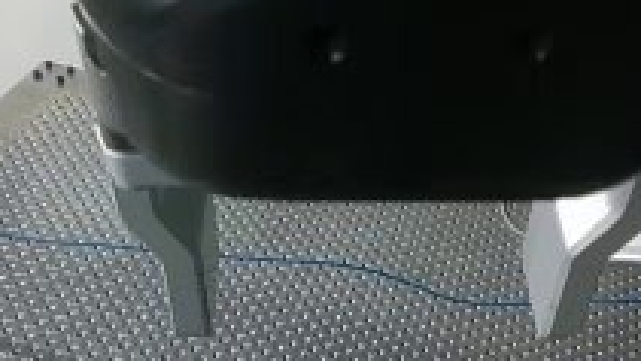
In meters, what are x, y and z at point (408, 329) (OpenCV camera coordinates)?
(0.085, 0.143, 0.877)

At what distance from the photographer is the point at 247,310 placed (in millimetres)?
868

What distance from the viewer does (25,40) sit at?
1750 millimetres

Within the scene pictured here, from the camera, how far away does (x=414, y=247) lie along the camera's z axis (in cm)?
98.5

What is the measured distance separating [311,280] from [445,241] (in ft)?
0.56

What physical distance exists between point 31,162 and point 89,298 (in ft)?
0.77

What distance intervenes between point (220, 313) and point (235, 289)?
40 millimetres

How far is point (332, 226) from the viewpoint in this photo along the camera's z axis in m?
1.00

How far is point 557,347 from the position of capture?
2.895ft

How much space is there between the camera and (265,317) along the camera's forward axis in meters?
0.86

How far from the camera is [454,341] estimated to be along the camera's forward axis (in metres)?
0.87

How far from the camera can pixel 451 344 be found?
865mm

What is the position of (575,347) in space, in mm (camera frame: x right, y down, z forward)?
(247, 162, 886)

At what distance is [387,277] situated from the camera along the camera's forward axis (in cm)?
93.6

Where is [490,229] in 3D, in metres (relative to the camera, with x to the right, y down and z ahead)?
(0.190, 0.055, 1.033)

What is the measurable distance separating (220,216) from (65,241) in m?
0.16
